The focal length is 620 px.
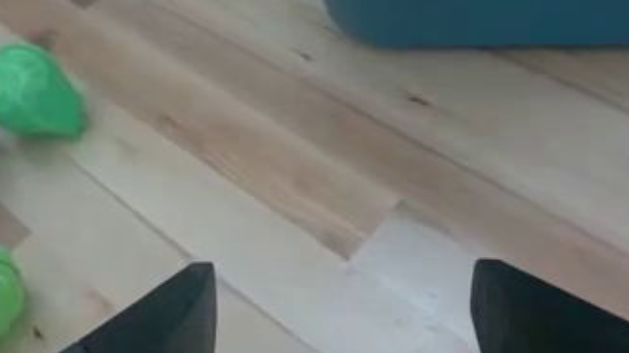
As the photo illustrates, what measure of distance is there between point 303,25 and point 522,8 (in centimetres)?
13.5

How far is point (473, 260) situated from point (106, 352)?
0.249 meters

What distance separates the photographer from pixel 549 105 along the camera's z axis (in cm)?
34.3

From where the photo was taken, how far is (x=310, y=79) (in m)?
0.370

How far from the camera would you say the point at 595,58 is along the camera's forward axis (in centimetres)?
35.8

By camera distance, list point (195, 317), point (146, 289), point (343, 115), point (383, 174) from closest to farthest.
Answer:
point (195, 317) → point (146, 289) → point (383, 174) → point (343, 115)

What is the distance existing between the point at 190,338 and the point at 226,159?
0.863ft

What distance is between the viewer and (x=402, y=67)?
36.8 centimetres

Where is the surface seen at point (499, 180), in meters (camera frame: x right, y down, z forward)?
(0.094, 0.002, 0.320)

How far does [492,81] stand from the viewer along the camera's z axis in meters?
0.356

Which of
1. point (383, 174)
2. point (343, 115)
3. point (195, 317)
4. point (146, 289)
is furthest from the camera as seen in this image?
point (343, 115)

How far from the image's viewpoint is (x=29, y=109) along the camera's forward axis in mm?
338

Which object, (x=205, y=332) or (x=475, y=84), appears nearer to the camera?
(x=205, y=332)

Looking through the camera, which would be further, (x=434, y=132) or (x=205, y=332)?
(x=434, y=132)

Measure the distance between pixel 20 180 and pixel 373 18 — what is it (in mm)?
221

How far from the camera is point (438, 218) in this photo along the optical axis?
1.022ft

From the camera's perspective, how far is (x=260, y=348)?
0.283 metres

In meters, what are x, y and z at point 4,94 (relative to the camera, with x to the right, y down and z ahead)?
(-0.171, -0.045, 0.333)

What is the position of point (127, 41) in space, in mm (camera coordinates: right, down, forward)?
(-124, -90, 403)

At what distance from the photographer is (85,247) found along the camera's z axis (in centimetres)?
32.0

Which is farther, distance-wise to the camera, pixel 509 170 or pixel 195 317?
pixel 509 170

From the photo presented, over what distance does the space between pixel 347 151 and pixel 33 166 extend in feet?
0.595

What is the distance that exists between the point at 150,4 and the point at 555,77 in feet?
0.868
